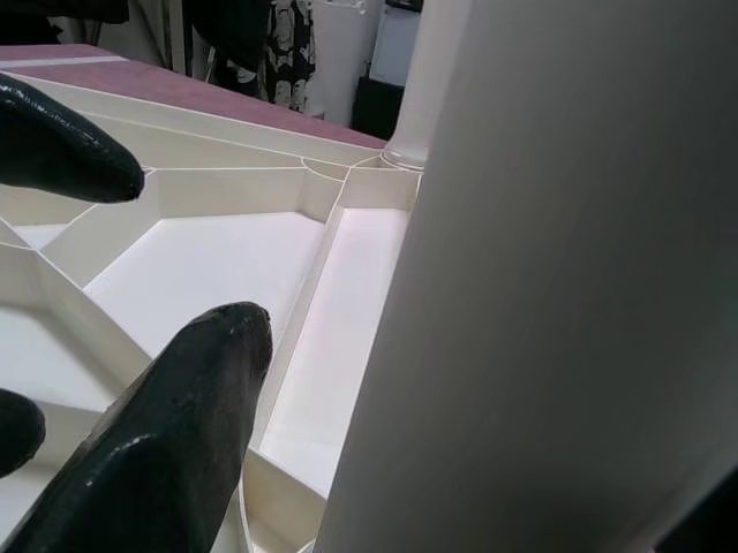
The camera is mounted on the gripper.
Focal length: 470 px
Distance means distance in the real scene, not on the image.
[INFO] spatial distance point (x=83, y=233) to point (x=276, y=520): 163 millimeters
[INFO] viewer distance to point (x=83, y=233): 215 millimeters
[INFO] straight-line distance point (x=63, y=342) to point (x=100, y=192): 107 millimeters
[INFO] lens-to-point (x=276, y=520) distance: 131 millimeters
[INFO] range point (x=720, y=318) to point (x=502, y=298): 18 millimeters
